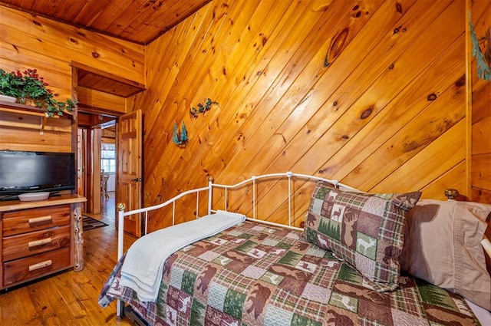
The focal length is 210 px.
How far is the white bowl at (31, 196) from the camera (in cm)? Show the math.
Edge pixels: (18, 197), (49, 195)
Actual span ≈ 27.5 cm
Span in pixels = √((49 − 18)² + (197 − 195)²) = 31 px
Depth = focal length × actual span / span in pixels = 210 × 27.5 / 31 = 186.3 cm
